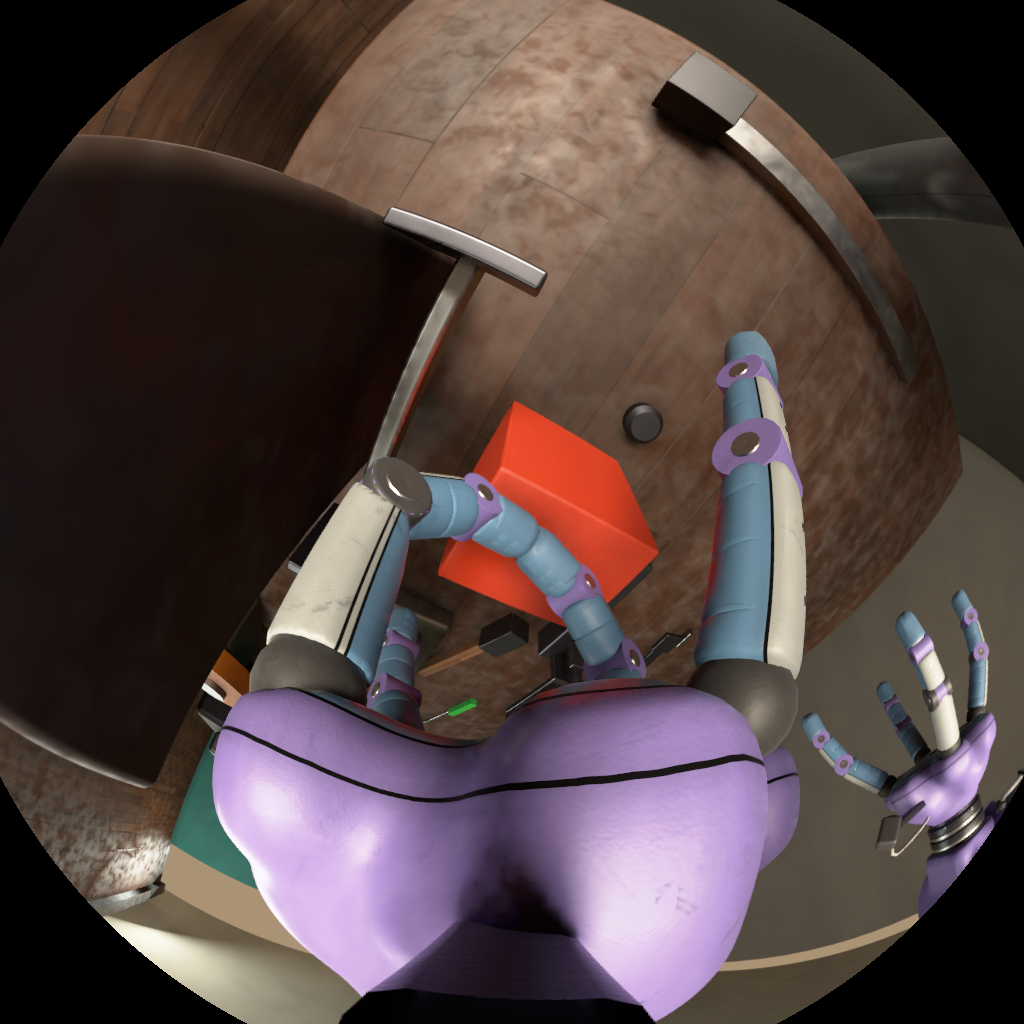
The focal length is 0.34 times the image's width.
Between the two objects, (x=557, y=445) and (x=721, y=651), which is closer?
(x=721, y=651)

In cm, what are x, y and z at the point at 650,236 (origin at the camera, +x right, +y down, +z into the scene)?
(16.6, -33.0, 30.1)

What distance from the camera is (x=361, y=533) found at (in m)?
0.07

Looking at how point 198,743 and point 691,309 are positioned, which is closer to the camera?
point 691,309

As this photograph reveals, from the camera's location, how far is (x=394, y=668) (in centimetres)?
16.2

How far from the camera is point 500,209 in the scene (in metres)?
0.30

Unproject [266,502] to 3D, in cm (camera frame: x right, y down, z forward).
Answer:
(-13.2, -0.5, 15.4)

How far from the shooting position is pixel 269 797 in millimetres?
25

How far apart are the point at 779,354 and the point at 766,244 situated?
0.16m

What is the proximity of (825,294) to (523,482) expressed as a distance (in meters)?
0.56

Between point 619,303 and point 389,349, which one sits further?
point 619,303

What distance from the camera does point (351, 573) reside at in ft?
0.21

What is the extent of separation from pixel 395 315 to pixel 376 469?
172mm

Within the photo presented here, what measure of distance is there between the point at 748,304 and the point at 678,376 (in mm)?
153

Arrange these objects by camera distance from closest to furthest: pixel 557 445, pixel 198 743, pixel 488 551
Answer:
pixel 488 551, pixel 557 445, pixel 198 743

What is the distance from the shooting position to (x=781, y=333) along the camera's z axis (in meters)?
0.34

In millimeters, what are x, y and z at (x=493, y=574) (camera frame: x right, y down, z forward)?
(-10, 35, 193)

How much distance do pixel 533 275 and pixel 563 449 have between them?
0.390 ft

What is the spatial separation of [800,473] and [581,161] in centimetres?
57.6

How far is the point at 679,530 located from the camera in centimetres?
53.0

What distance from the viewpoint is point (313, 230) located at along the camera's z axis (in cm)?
7.6

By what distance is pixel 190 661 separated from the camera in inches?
4.23

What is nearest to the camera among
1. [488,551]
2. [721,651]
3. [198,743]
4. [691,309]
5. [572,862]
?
[572,862]
